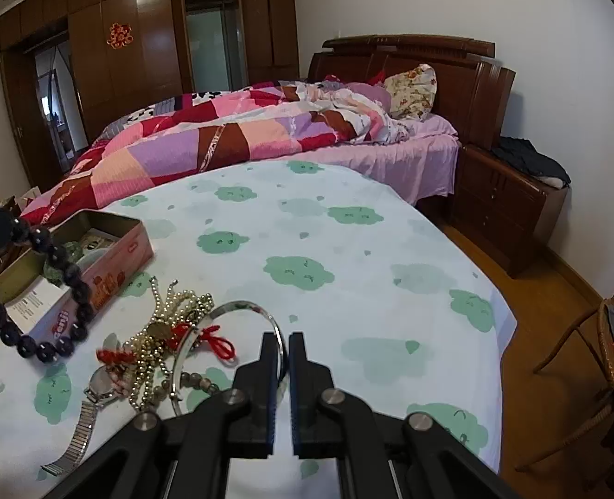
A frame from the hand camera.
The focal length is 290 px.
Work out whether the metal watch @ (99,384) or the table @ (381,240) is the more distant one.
the table
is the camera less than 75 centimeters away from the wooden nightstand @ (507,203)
no
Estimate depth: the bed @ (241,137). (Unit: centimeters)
95.6 centimeters
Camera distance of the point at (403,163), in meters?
1.147 meters
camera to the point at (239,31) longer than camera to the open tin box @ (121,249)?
yes
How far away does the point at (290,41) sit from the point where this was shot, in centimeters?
286.4 centimeters
